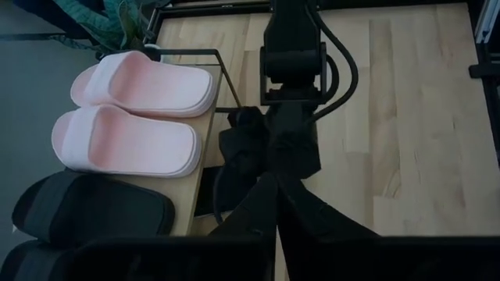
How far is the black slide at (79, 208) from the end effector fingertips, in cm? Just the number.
32.4

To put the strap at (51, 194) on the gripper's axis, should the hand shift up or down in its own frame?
down

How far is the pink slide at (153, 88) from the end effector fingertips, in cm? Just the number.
34.0

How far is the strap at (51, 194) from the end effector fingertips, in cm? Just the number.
33.5

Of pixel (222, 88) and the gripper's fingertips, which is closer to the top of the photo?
pixel (222, 88)

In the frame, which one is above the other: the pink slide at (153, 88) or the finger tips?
the pink slide at (153, 88)

